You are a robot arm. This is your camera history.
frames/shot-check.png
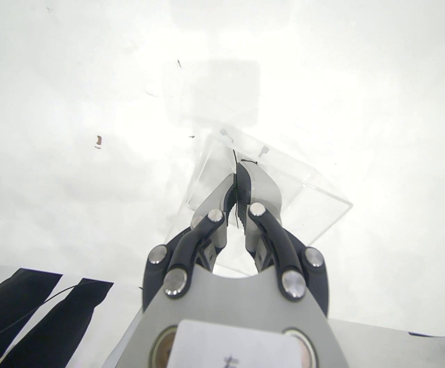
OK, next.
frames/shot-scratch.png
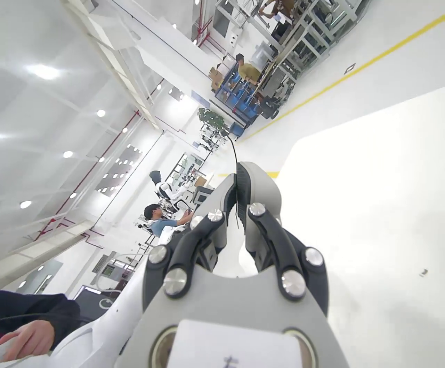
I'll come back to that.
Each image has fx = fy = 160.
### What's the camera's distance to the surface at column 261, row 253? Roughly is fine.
0.08 m

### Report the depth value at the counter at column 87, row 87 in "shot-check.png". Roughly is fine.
0.11 m

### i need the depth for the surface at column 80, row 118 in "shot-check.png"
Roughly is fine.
0.12 m

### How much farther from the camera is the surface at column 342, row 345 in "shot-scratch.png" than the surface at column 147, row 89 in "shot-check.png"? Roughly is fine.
0.13 m

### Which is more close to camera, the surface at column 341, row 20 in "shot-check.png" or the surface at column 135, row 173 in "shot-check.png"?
the surface at column 341, row 20 in "shot-check.png"

